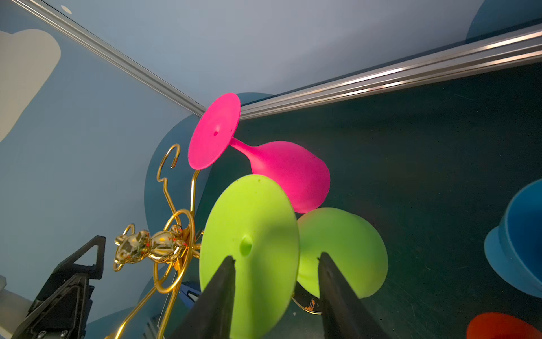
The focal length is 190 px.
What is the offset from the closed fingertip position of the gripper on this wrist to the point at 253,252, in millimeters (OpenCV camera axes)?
(-9, -2, 7)

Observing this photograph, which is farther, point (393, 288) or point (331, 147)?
point (331, 147)

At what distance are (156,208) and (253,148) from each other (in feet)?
2.144

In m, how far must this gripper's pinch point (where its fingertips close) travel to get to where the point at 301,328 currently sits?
0.362

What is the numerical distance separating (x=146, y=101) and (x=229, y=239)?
2.391ft

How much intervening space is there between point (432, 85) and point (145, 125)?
2.652 feet

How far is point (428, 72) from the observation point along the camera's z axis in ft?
0.985

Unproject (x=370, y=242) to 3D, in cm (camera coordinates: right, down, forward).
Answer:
(8.5, 7.1, 16.5)

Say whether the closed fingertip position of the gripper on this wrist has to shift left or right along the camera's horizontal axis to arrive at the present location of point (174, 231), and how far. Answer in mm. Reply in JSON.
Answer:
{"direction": "left", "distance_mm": 92}

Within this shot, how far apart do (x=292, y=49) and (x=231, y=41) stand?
0.137 m

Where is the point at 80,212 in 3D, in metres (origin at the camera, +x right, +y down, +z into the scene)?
(-0.560, 0.157, 0.555)

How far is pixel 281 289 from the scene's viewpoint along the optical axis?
82 mm

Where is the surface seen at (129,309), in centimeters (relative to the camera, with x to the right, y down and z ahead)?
(-48.0, 48.8, 64.2)

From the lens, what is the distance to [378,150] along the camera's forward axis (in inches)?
14.82

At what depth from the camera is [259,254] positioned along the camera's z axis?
0.320ft

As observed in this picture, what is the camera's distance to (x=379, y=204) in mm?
342

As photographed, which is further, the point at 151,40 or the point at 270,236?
the point at 151,40

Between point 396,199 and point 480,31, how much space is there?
0.265m

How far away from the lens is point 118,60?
1.949ft

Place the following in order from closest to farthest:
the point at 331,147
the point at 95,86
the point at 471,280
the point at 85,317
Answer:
the point at 471,280 → the point at 85,317 → the point at 331,147 → the point at 95,86

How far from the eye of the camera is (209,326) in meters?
0.060

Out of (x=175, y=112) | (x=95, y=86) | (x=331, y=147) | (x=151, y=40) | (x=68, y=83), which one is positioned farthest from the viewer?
(x=175, y=112)

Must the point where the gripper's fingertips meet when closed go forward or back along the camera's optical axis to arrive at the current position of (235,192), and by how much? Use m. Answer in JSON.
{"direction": "forward", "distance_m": 0.033}

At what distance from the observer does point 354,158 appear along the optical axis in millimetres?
401

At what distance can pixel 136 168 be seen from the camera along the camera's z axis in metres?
0.650

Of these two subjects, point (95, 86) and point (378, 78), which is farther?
point (95, 86)

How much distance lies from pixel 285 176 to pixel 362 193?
221 millimetres
